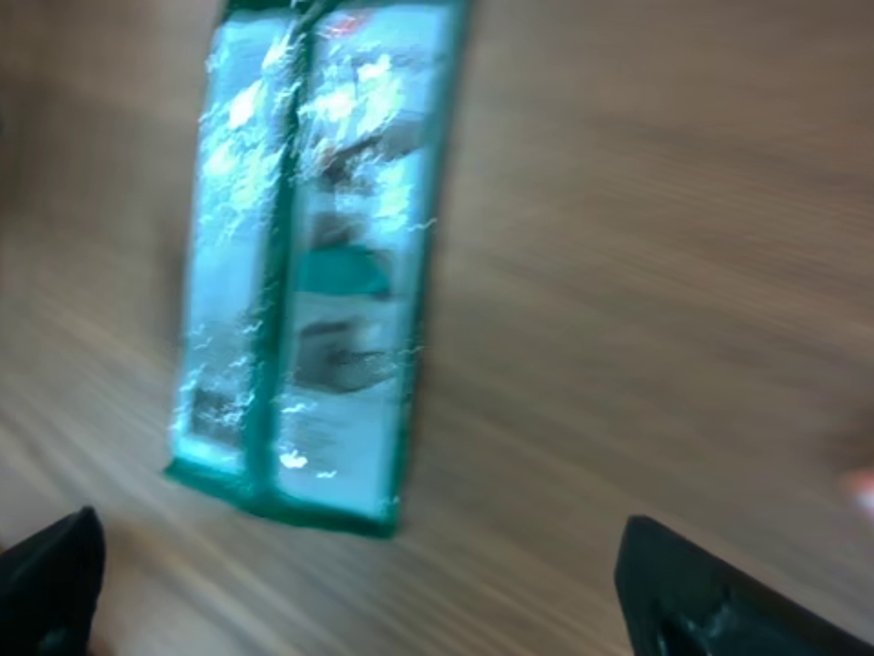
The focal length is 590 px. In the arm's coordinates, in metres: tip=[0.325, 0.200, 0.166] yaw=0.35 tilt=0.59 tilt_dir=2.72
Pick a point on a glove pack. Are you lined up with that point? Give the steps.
Glove pack: pixel (312, 274)
Spot straight below the gripper: (540, 396)
Gap right in the image ≈ -0.107 m
Gap up in the image ≈ 0.054 m
Image right, in the arm's axes = (cos(yaw), sin(yaw)) = (cos(0.35), sin(0.35)) = (0.939, 0.343)
Image up, in the arm's axes = (-sin(yaw), cos(yaw)) = (-0.343, 0.939)
Move = gap right · image right + gap up · image up = -0.107 · (0.939, 0.343) + 0.054 · (-0.343, 0.939) = (-0.119, 0.014) m
New position = tip + move = (0.325, 0.200) + (-0.119, 0.014) = (0.206, 0.214) m
Length of the move = √((-0.119)² + 0.014²) = 0.120 m
Lined up (within 0.02 m)? 0.120 ≥ 0.02, so no
